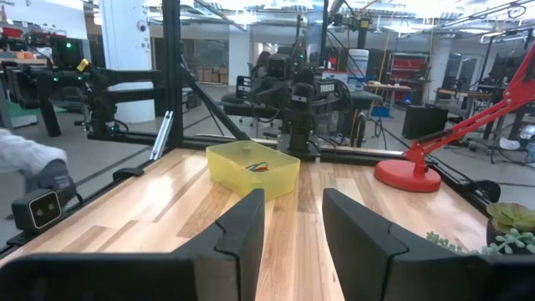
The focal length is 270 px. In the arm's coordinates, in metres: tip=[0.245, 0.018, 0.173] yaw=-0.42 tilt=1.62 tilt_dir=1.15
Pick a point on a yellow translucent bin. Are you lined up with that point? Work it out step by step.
Yellow translucent bin: pixel (272, 179)
Spot straight below the gripper: below the picture
Offset right in the picture ≈ 0.010 m
Offset up in the picture ≈ 0.369 m
Picture right, in the arm's axes = (cos(yaw), sin(yaw)) = (cos(-0.42), sin(-0.42)) = (0.913, -0.408)
Picture up, in the arm's axes = (-sin(yaw), cos(yaw)) = (0.408, 0.913)
Move = offset right × picture right + offset up × picture up = 0.010 × (0.913, -0.408) + 0.369 × (0.408, 0.913) = (0.160, 0.333) m
Target = tip + move = (0.245, 0.018) + (0.160, 0.333) = (0.405, 0.351) m
Distance to move = √(0.160² + 0.333²) = 0.369 m
Lined up (within 0.02 m)? 0.369 ≥ 0.02, so no
